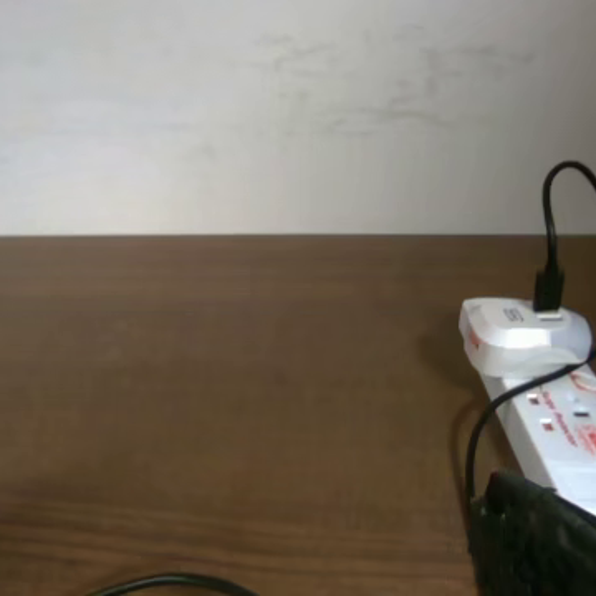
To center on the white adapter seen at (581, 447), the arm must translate right.
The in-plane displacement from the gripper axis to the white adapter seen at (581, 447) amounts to 189 mm to the right and 122 mm down.
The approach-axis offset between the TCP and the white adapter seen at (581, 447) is 157 mm.
